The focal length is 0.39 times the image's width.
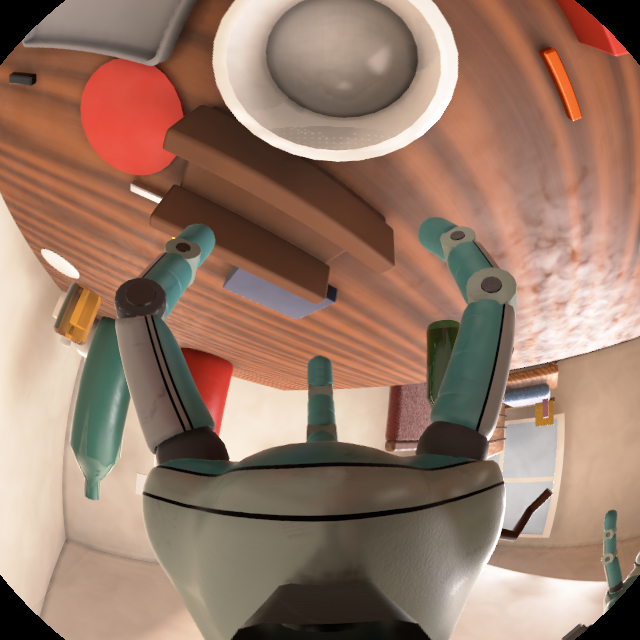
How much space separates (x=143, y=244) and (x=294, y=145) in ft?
0.924

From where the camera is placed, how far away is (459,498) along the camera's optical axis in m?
0.030

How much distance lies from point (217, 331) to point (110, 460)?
2.177 ft

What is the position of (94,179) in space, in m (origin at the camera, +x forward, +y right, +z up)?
(0.152, -0.239, 0.149)

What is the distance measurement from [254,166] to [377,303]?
0.248 metres

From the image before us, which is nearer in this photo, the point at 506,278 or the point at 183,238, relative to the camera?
the point at 506,278

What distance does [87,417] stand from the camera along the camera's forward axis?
1.663ft

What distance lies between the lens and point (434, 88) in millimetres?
56

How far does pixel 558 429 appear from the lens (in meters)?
1.747

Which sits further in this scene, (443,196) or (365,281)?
(365,281)

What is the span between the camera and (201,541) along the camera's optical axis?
2.2 centimetres

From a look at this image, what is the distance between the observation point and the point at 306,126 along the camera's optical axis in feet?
0.323

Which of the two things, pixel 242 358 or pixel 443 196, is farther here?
pixel 242 358

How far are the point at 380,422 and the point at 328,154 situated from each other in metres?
3.515

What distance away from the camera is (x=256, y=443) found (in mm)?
2083

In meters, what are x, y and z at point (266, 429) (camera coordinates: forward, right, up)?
(2.185, -0.517, -1.058)

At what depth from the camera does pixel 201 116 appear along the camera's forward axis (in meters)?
0.095

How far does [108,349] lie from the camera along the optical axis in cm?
61.4

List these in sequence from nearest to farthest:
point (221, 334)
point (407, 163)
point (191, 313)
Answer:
point (407, 163) → point (191, 313) → point (221, 334)

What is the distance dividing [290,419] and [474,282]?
254.7 cm

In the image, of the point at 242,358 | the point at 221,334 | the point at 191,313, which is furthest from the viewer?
the point at 242,358

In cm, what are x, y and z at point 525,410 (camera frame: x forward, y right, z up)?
(239.7, 282.6, -124.5)

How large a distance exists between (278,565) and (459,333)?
2.76 inches
